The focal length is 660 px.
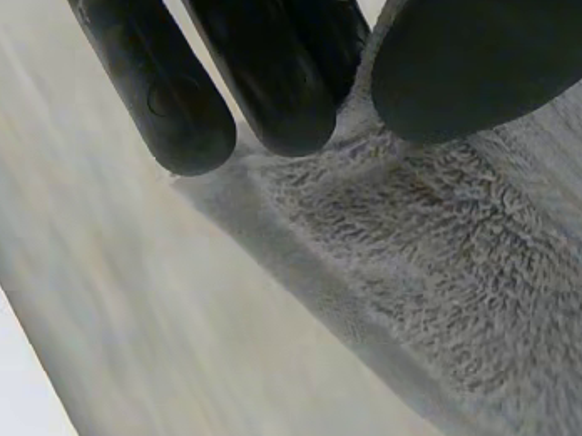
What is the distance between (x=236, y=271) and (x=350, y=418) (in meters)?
0.167

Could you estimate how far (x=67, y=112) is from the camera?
61.3 cm

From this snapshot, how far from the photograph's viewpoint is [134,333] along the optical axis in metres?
0.621

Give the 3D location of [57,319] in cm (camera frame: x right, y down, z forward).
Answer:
(-20.8, 9.0, 62.9)

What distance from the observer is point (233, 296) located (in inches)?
23.89

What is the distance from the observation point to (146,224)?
612mm

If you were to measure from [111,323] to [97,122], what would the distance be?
0.181 meters

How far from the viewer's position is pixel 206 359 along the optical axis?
24.19 inches

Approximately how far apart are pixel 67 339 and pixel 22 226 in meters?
0.111

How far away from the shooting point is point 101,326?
0.625m

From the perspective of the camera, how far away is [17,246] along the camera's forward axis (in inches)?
24.75

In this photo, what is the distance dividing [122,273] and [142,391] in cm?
10.9

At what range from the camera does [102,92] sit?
607 mm

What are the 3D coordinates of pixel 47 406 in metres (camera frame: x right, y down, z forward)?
(-0.205, 0.160, 0.603)

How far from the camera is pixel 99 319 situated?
0.624 m

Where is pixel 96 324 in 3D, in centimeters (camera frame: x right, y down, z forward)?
(-17.3, 9.5, 62.5)
